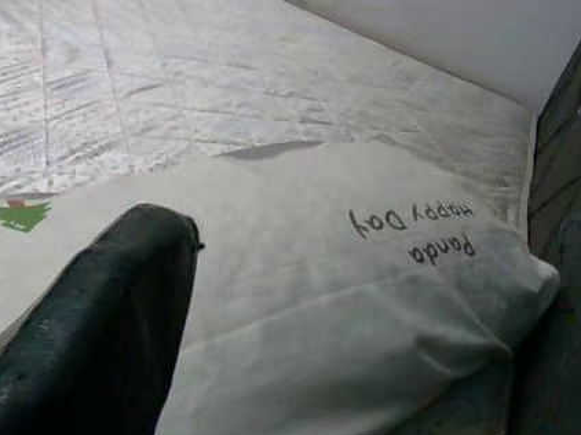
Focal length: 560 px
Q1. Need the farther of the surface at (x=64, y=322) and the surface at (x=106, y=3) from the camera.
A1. The surface at (x=106, y=3)

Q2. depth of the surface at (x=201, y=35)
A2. Roughly 45.7 inches

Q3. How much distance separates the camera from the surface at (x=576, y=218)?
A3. Roughly 3.8 inches

